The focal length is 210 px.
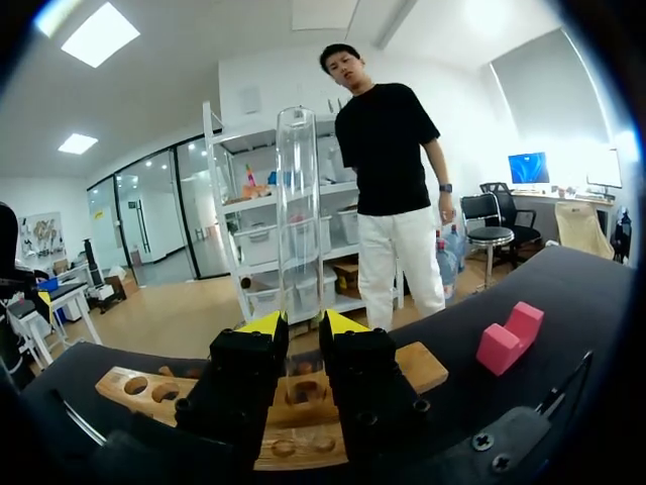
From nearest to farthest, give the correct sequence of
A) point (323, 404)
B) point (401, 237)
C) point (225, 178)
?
point (323, 404) → point (401, 237) → point (225, 178)

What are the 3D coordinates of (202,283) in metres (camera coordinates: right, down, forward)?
(-1.656, 0.737, 2.935)

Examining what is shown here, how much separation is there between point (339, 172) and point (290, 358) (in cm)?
141.1

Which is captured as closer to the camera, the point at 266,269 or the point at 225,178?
the point at 266,269

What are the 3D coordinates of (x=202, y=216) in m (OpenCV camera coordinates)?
(-1.701, -0.296, 3.068)

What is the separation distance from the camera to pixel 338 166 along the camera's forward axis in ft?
4.56

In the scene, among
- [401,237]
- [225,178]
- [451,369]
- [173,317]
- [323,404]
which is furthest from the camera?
[173,317]

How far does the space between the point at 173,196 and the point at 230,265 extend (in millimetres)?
2795

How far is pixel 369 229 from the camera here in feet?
3.01

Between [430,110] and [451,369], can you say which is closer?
[451,369]

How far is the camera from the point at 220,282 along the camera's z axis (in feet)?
9.60

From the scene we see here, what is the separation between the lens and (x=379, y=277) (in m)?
0.97

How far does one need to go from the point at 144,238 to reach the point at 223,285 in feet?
7.85

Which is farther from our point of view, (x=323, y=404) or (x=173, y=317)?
(x=173, y=317)

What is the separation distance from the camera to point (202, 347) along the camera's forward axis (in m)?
1.40

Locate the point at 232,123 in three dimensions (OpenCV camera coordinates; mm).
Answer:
(-726, -1047, 1714)

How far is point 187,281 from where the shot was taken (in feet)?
10.22

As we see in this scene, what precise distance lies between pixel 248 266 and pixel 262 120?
51.11 inches

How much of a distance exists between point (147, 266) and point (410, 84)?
5.68 m

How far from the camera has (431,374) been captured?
3.11 inches

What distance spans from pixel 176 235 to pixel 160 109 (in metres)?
2.28

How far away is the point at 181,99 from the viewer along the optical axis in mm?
2135

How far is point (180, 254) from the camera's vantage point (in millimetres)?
3586
